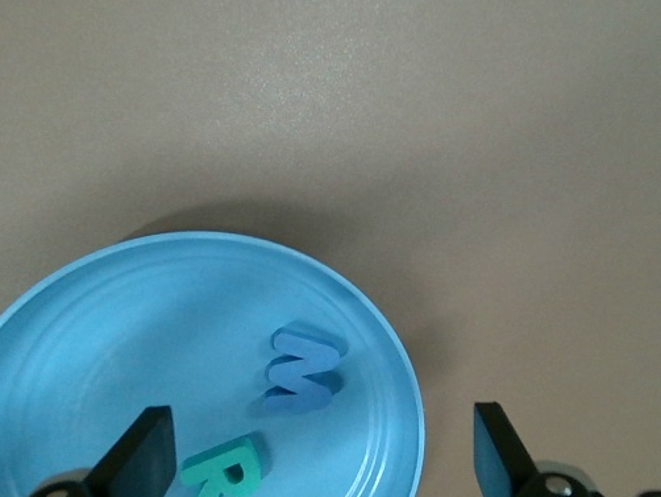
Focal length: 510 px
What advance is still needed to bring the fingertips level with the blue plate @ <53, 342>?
5.4 cm

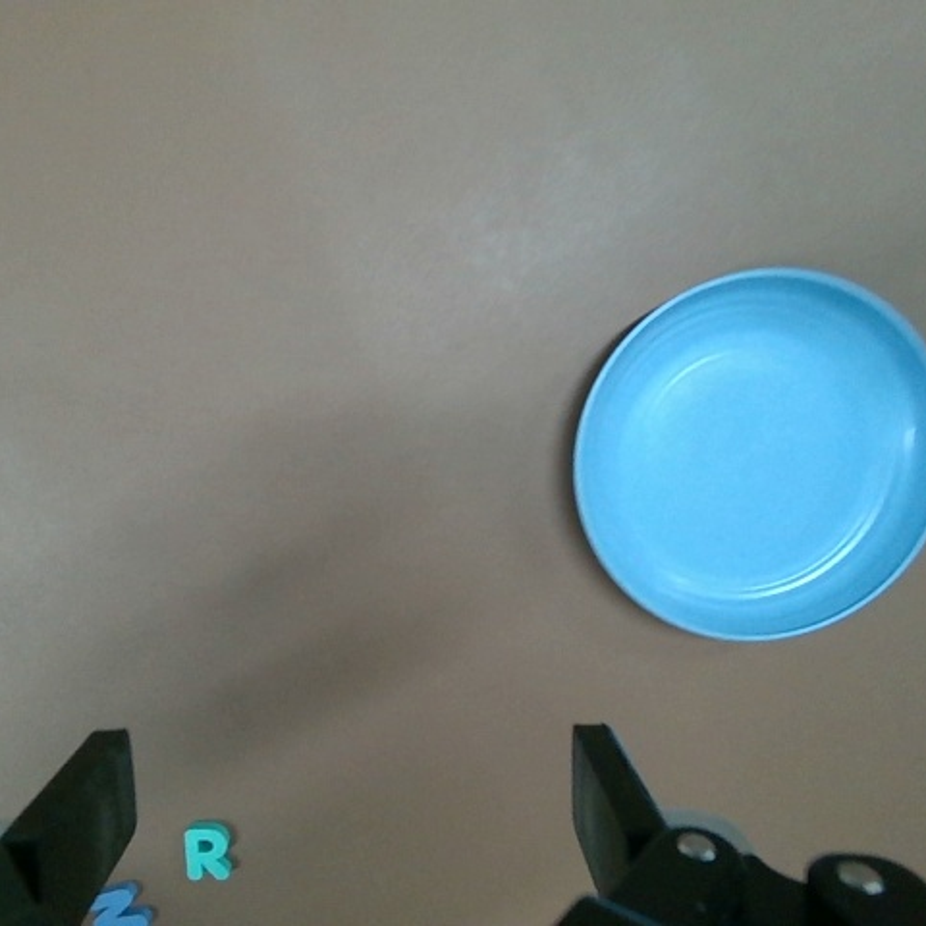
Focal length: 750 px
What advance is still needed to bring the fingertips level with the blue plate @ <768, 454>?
25.2 cm

